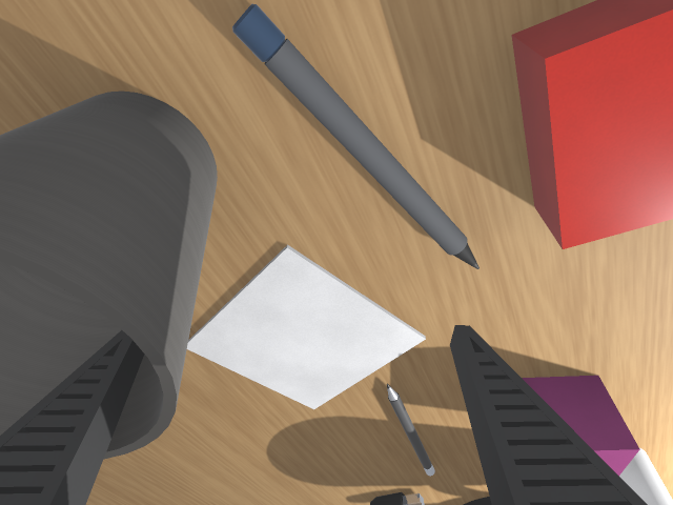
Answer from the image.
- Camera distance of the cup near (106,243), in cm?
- Somewhere near 8.7 centimeters.
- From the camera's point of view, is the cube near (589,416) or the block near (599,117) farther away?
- I'd go with the cube.
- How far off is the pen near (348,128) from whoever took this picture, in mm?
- The camera is 147 millimeters from the pen near (348,128).
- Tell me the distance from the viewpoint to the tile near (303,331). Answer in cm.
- I'd say 22.8 centimeters.
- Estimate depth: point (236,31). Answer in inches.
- Estimated at 5.1 inches.
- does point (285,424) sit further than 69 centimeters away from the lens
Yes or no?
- no
